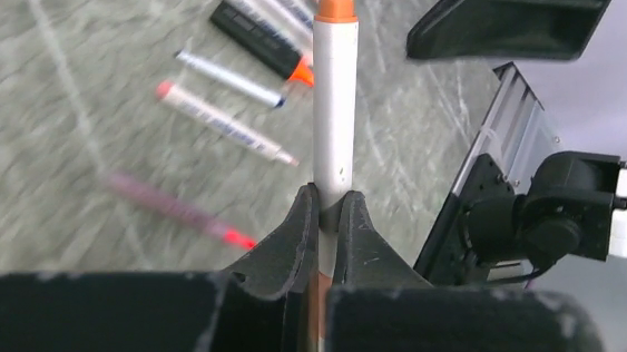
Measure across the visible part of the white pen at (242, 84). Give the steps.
Actual span ≈ 8.5 cm
Endpoints: (175, 53), (283, 103)
Apparent span = sqrt((283 - 175)^2 + (103 - 53)^2) = 119 px
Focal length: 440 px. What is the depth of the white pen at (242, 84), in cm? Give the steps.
Depth = focal length * actual span / apparent span = 440 * 8.5 / 119 = 31.4 cm
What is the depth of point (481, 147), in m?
0.52
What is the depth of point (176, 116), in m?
0.29
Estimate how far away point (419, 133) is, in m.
0.45
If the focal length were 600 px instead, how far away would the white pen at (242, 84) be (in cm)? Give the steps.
Depth = focal length * actual span / apparent span = 600 * 8.5 / 119 = 42.9 cm
